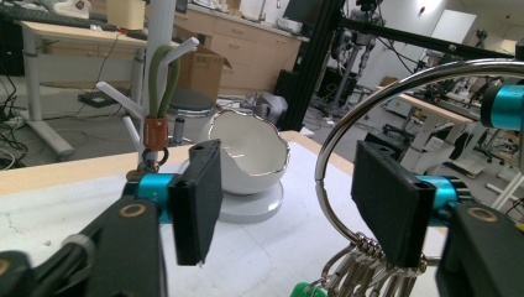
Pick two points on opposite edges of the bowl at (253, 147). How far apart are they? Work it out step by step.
Actual size ~ 12.6 cm
Edge pixels: (228, 110), (266, 189)
Apparent size = sqrt((266 - 228)**2 + (189 - 110)**2) = 88 px
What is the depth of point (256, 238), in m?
0.344
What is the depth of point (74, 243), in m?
0.065
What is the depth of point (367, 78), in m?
4.292
